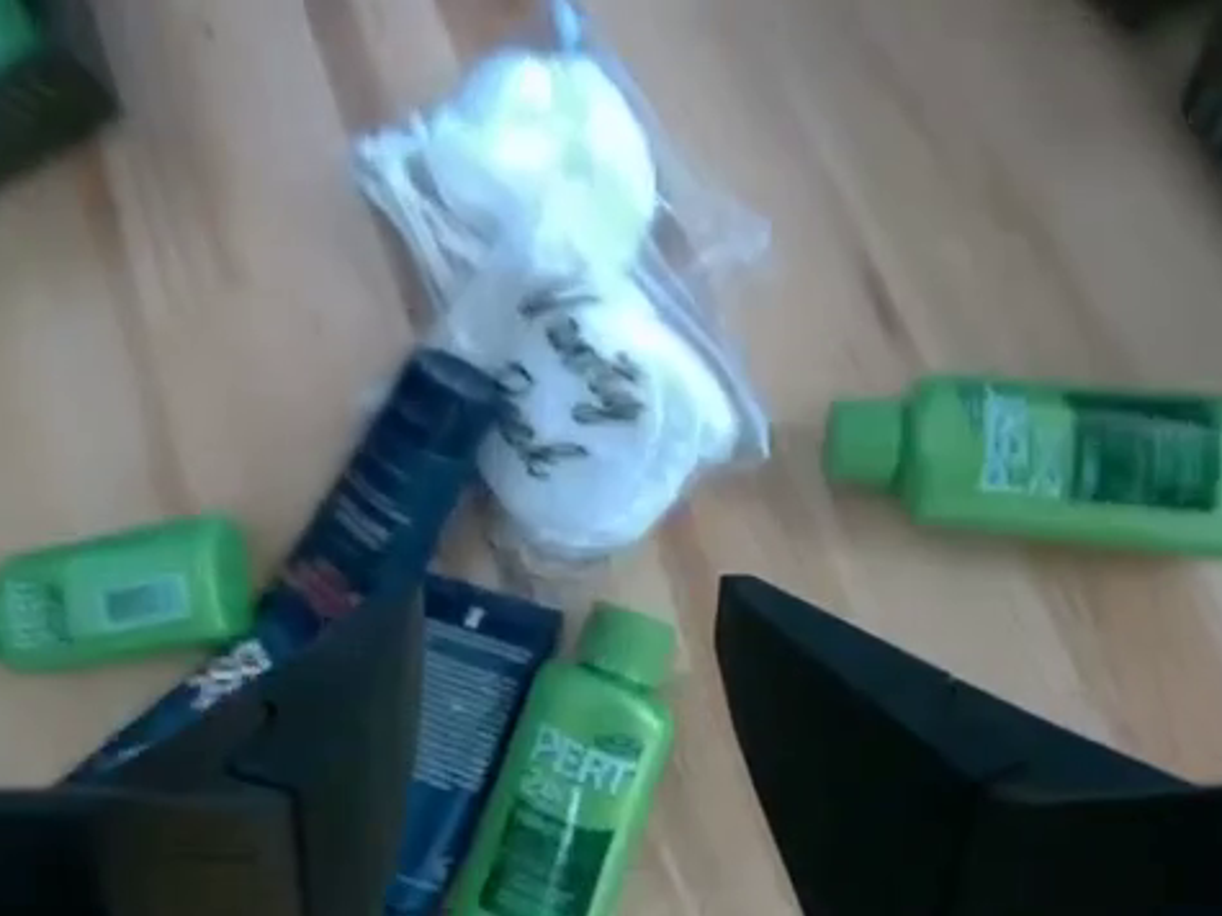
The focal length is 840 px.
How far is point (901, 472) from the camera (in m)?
0.201
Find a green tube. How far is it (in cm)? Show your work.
Pixel: (1068, 464)
Opposite edges: (1057, 541), (1069, 388)
Span in pixels = √((1069 − 1057)² + (541 − 388)²) = 153 px
True span ≈ 3.6 cm
Distance = focal length × true span ÷ span in pixels = 840 × 3.6 ÷ 153 = 19.8 cm
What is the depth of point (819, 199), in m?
0.238
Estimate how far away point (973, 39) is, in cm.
23.5
